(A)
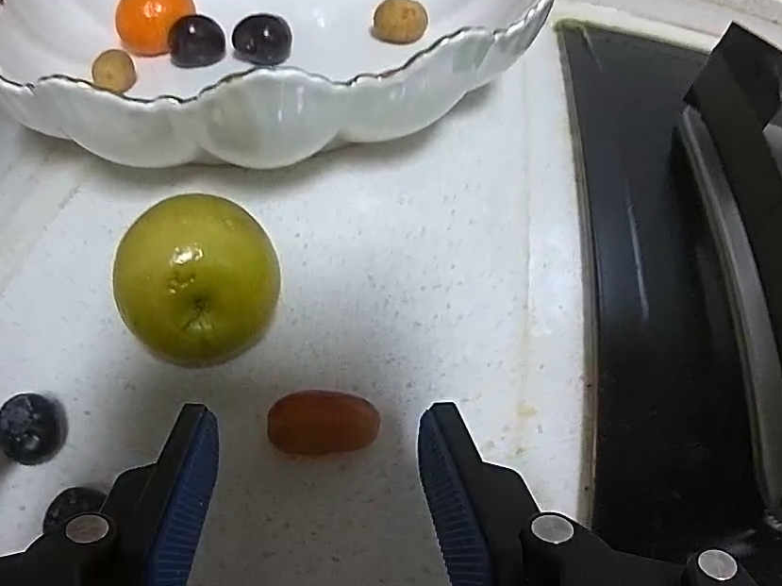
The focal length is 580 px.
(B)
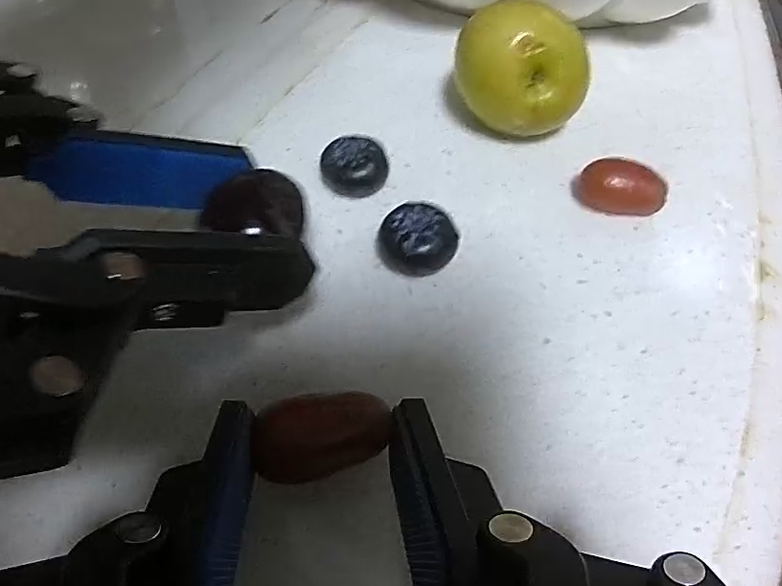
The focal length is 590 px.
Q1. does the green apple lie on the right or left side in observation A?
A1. left

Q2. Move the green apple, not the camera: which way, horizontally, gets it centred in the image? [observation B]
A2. left

